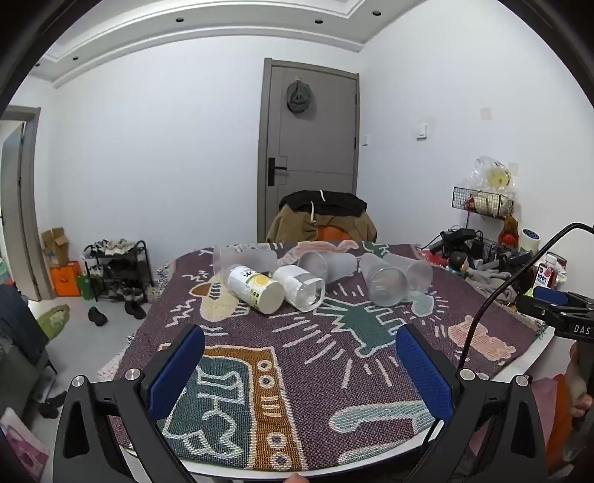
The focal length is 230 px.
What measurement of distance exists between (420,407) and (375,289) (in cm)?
25.9

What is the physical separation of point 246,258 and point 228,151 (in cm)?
148.0

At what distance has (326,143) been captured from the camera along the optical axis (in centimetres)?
182.1

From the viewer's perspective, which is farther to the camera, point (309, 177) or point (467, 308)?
point (309, 177)

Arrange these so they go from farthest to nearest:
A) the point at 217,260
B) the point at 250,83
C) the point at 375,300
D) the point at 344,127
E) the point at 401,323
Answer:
the point at 344,127, the point at 250,83, the point at 217,260, the point at 375,300, the point at 401,323

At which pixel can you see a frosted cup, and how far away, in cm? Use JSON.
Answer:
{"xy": [382, 281], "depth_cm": 43.5}

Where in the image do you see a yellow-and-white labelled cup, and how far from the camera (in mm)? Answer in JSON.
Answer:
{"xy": [256, 288], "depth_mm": 397}

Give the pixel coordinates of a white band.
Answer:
(289,278)

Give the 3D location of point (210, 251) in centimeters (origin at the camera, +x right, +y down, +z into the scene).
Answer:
(-27.0, -2.1, 66.2)

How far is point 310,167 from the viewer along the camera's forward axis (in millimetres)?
1867

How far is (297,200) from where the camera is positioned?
1.29m

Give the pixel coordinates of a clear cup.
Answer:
(418, 275)

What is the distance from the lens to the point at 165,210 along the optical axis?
5.517ft

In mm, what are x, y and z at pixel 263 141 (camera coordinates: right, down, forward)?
(-295, -957, 1689)

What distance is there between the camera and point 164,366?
6.7cm

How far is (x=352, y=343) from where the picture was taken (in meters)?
0.34

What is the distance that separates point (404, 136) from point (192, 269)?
1485 millimetres

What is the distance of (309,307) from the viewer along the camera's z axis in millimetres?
441

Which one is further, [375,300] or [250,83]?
[250,83]

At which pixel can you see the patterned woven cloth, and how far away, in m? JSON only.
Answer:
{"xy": [334, 372], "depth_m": 0.286}

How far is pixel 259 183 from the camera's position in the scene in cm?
180.7

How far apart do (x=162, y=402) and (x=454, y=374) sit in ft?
0.35
